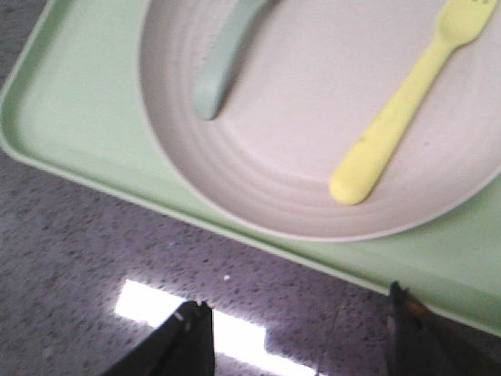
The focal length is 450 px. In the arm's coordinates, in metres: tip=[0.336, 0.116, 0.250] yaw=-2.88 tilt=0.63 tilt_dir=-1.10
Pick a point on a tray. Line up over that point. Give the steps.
Tray: at (496, 264)
Where the gripper would land: (335, 326)
Offset right in the image ≈ 0.085 m
Offset up in the image ≈ 0.030 m
Image right, in the arm's axes = (cos(yaw), sin(yaw)) = (cos(-2.88), sin(-2.88)) = (-0.966, -0.259)
Image up, in the arm's axes = (-sin(yaw), cos(yaw)) = (0.259, -0.966)
Move = offset right × image right + offset up × image up = 0.085 × (-0.966, -0.259) + 0.030 × (0.259, -0.966) = (-0.074, -0.051) m
Target = tip + move = (0.336, 0.116) + (-0.074, -0.051) = (0.262, 0.065) m
Distance to move = √((-0.074)² + (-0.051)²) = 0.090 m
Lined up to begin with (within 0.02 m)? 0.090 ≥ 0.02, so no
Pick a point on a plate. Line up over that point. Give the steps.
Plate: at (324, 64)
Where the gripper would land: (335, 326)
Offset right in the image ≈ 0.001 m
Offset up in the image ≈ 0.152 m
Image right, in the arm's axes = (cos(yaw), sin(yaw)) = (cos(-2.88), sin(-2.88)) = (-0.966, -0.259)
Image up, in the arm's axes = (-sin(yaw), cos(yaw)) = (0.259, -0.966)
Move = offset right × image right + offset up × image up = 0.001 × (-0.966, -0.259) + 0.152 × (0.259, -0.966) = (0.038, -0.147) m
Target = tip + move = (0.336, 0.116) + (0.038, -0.147) = (0.374, -0.031) m
Distance to move = √(0.038² + (-0.147)²) = 0.152 m
Lined up to begin with (within 0.02 m)? 0.152 ≥ 0.02, so no
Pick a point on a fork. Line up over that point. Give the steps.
Fork: at (462, 18)
Where the gripper would land: (335, 326)
Offset right in the image ≈ 0.082 m
Offset up in the image ≈ 0.170 m
Image right, in the arm's axes = (cos(yaw), sin(yaw)) = (cos(-2.88), sin(-2.88)) = (-0.966, -0.259)
Image up, in the arm's axes = (-sin(yaw), cos(yaw)) = (0.259, -0.966)
Move = offset right × image right + offset up × image up = 0.082 × (-0.966, -0.259) + 0.170 × (0.259, -0.966) = (-0.035, -0.185) m
Target = tip + move = (0.336, 0.116) + (-0.035, -0.185) = (0.301, -0.069) m
Distance to move = √((-0.035)² + (-0.185)²) = 0.188 m
Lined up to begin with (within 0.02 m)? 0.188 ≥ 0.02, so no
